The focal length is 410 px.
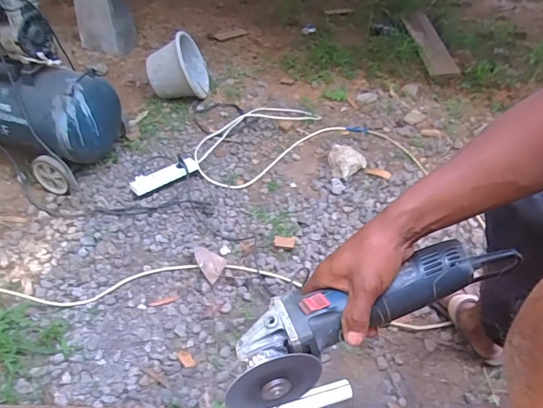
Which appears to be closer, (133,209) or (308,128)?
(133,209)

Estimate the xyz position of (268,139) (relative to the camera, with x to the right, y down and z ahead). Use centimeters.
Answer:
(-1.3, -26.2, 167.1)

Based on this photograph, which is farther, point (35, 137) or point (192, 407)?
point (35, 137)

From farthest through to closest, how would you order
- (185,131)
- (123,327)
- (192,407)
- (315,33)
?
(315,33) → (185,131) → (123,327) → (192,407)

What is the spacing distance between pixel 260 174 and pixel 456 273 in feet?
3.62

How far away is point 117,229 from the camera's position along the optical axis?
48.26 inches

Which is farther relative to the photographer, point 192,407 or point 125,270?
point 125,270

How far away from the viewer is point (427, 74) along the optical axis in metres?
2.00

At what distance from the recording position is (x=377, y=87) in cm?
193.4

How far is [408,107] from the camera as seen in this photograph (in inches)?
71.10

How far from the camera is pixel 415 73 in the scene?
2.00 metres

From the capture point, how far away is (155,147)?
1.53 meters

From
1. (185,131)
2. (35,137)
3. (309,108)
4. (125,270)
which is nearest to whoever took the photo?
(125,270)

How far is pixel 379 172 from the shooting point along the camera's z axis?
1.50 m

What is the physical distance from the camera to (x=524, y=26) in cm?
239.2

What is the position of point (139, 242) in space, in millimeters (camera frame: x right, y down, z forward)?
(-390, 113, 1195)

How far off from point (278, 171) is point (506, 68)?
1268mm

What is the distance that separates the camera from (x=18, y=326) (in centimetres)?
96.9

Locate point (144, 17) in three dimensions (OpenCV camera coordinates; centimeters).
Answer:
(-73.8, -107.8, 234.1)

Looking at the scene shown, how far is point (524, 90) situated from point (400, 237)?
1838 mm

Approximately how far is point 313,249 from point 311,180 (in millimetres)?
333

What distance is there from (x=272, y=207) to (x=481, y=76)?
125.8 centimetres

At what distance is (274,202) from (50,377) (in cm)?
81.8
